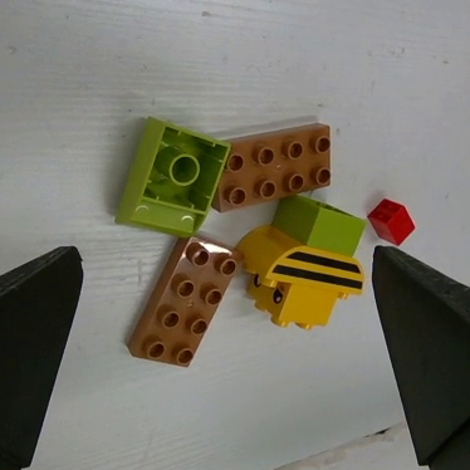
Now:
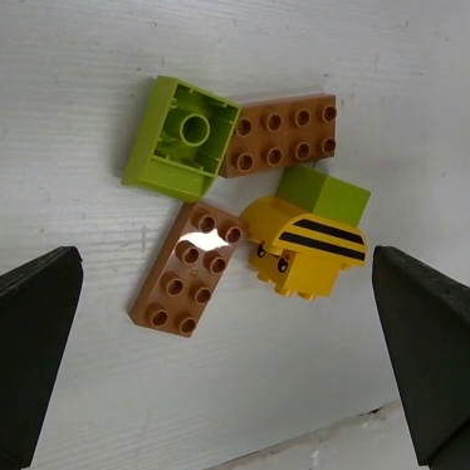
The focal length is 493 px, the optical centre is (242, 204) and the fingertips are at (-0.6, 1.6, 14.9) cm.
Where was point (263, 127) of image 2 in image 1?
[255, 161]
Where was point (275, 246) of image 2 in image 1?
[269, 279]
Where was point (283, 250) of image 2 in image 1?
[277, 282]
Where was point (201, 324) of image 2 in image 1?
[199, 354]
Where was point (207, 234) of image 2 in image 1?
[202, 267]
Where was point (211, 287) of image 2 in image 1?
[208, 318]
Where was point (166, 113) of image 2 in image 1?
[155, 155]
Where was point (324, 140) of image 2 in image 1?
[319, 170]
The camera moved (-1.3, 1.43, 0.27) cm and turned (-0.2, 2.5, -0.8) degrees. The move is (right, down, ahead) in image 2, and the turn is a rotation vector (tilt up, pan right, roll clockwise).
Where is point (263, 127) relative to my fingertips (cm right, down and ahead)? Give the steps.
Same point in image 1: (255, 161)
Lens distortion: small
With the camera's turn undone = (255, 161) rotated by (0.2, -2.5, 0.8) degrees = (234, 159)
Shift in y = 159 - 127 = 32 px
Pixels from centre = 159 - 204 = -45 px
Depth = (focal length × move down - pixels from centre × move ahead) / shift = (493 × 1.43 - (-45) × 0.27) / 32 = (704.99 - (-12.15)) / 32 = 717.14 / 32 = 22.4 cm
Right of the camera = (x - centre x) × depth / focal length = (263 - 242) × 22.4 / 493 = 1.0 cm
Down from the camera = (y - centre y) × depth / focal length = (127 - 204) × 22.4 / 493 = -3.5 cm
Offset = (right, down, depth) - fingertips = (1.0, -3.5, 22.4) - (-0.6, 1.6, 14.9) = (1.6, -5.1, 7.5) cm
Would closing now pinch that exact spot? no
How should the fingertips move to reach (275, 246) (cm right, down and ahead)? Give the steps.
Same point in image 1: (269, 279)
Lens distortion: small
With the camera's turn undone = (269, 279) rotated by (0.2, -2.5, 0.8) degrees = (246, 277)
Shift in y = 277 - 246 = 31 px
Pixels from centre = 277 - 204 = 73 px
Depth = (focal length × move down - pixels from centre × move ahead) / shift = (493 × 1.43 - 73 × 0.27) / 31 = (704.99 - 19.71) / 31 = 685.28 / 31 = 22.1 cm
Right of the camera = (x - centre x) × depth / focal length = (275 - 242) × 22.1 / 493 = 1.5 cm
Down from the camera = (y - centre y) × depth / focal length = (246 - 204) × 22.1 / 493 = 1.9 cm
Offset = (right, down, depth) - fingertips = (1.5, 1.9, 22.1) - (-0.6, 1.6, 14.9) = (2.1, 0.3, 7.2) cm
Would closing now pinch that exact spot? no
